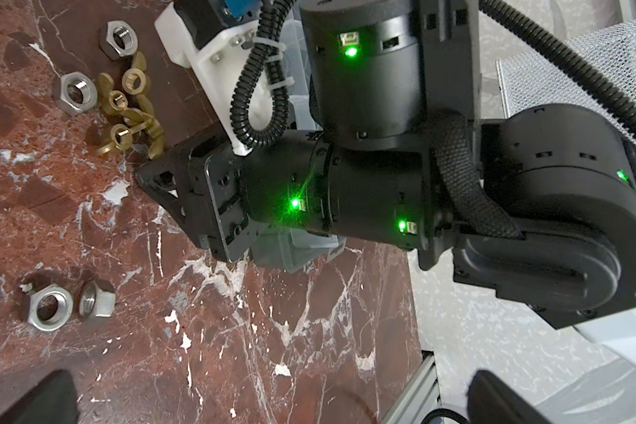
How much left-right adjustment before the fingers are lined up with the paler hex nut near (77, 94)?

left by 5.2 inches

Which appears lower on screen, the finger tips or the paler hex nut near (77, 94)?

the finger tips

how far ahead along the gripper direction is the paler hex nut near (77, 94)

7.8 inches

